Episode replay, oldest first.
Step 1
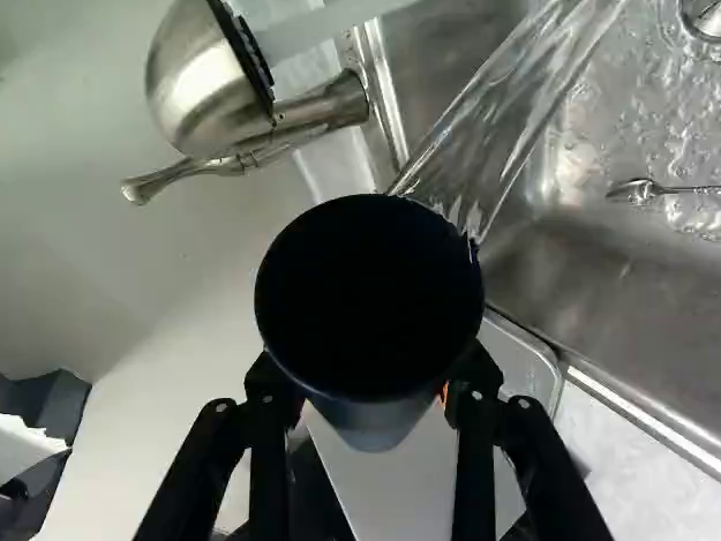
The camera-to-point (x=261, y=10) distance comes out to 32.8 cm.
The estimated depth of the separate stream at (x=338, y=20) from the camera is 11.9 cm.
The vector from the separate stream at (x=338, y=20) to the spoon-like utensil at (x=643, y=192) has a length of 40.7 cm.
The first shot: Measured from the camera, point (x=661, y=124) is 28.3 cm away.
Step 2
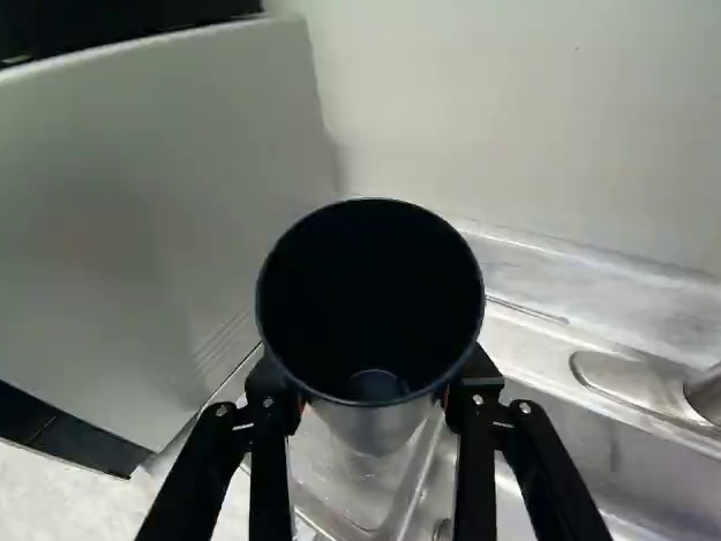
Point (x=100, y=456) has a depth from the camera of 22.1 cm.
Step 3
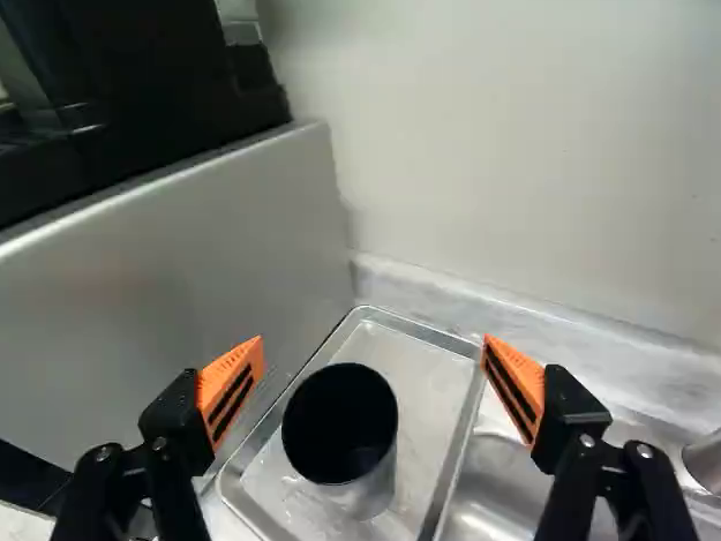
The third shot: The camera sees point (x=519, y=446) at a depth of 32.7 cm.
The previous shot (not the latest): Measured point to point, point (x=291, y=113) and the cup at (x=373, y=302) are 23.3 cm apart.
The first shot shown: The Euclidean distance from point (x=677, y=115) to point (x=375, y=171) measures 34.5 cm.
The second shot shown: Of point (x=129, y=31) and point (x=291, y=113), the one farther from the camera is point (x=291, y=113).
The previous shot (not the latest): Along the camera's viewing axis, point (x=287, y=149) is 30.1 cm out.
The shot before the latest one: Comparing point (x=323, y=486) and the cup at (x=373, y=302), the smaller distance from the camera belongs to the cup at (x=373, y=302).
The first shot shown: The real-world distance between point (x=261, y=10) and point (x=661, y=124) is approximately 46.5 cm.
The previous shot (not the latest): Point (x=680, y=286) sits 28.6 cm from the camera.
